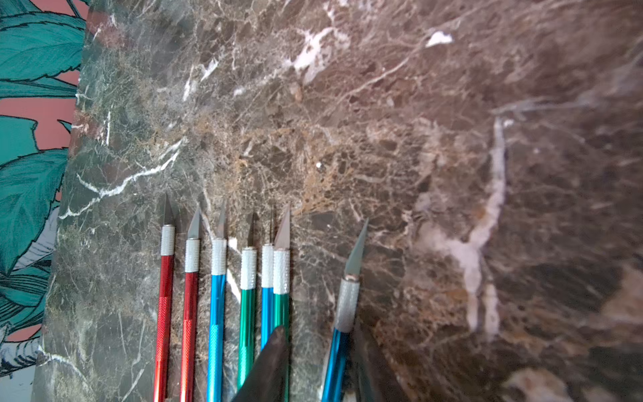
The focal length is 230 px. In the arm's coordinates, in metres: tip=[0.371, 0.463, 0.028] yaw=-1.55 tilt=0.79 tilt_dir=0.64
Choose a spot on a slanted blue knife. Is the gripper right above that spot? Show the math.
Slanted blue knife: at (339, 344)
Going straight down, the gripper lands at: (331, 327)
Gap right in the image ~ 0.006 m
Gap up in the image ~ -0.004 m
Image right, in the arm's axes = (cos(yaw), sin(yaw)) = (cos(-1.55), sin(-1.55)) = (0.021, -1.000)
Image up, in the arm's axes = (-sin(yaw), cos(yaw)) = (1.000, 0.021)
Move = gap right * image right + gap up * image up = 0.006 * (0.021, -1.000) + (-0.004) * (1.000, 0.021) = (-0.004, -0.006) m
Target = tip + move = (0.371, 0.463) + (-0.004, -0.006) = (0.367, 0.457) m
Length of the move = sqrt((-0.004)**2 + (-0.006)**2) = 0.007 m
Lined up (within 0.02 m)? 0.007 < 0.02, so yes
